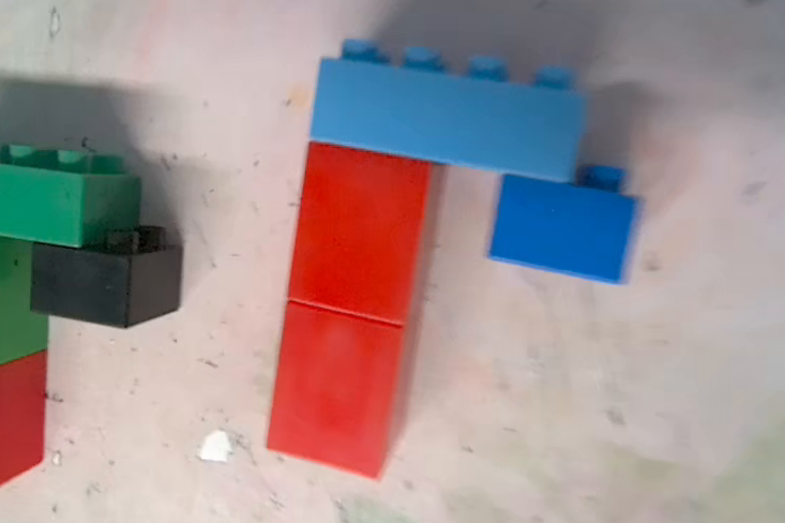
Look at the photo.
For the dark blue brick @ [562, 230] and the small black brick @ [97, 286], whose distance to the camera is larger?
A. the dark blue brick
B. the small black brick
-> B. the small black brick
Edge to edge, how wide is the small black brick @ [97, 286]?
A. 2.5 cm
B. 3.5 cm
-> A. 2.5 cm
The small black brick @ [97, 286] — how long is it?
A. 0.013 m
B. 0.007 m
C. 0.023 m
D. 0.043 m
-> D. 0.043 m
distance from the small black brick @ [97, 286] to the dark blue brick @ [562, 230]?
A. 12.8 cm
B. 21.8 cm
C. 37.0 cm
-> A. 12.8 cm
